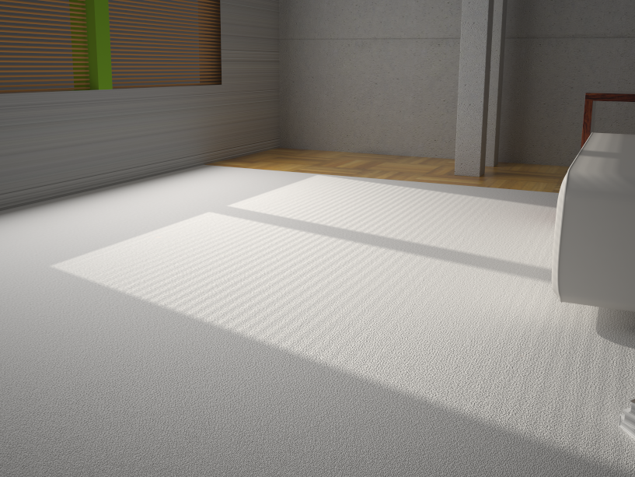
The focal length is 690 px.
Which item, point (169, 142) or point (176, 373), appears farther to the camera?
point (169, 142)

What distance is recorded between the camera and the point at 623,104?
562 centimetres

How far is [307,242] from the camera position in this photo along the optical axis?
3342mm

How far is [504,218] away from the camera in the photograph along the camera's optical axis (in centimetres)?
389

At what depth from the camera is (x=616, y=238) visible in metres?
2.13

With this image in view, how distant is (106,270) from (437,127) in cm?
414

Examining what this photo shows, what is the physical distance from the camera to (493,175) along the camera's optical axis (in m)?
5.39

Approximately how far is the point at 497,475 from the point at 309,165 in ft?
14.9

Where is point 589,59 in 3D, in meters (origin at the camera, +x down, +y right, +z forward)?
(-1.50, 2.28, 5.65)

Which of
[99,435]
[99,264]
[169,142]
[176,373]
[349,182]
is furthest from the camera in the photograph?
[169,142]

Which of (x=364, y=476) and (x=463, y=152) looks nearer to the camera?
(x=364, y=476)

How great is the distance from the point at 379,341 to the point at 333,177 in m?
3.15

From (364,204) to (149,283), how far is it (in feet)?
6.07

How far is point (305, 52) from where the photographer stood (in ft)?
21.9

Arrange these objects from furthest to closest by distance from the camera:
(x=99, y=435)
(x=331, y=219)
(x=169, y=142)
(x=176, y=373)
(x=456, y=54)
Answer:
(x=456, y=54) → (x=169, y=142) → (x=331, y=219) → (x=176, y=373) → (x=99, y=435)

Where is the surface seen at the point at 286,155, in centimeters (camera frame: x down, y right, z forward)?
(-79, -29, 648)

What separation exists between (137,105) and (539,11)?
342 cm

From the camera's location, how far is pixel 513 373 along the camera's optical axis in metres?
1.95

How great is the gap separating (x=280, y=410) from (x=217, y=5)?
5.12m

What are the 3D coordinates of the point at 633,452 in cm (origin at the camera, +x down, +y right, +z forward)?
(48, 71, 157)

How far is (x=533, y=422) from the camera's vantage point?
1695 millimetres

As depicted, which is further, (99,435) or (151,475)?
(99,435)

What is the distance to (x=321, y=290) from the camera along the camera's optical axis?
2643mm
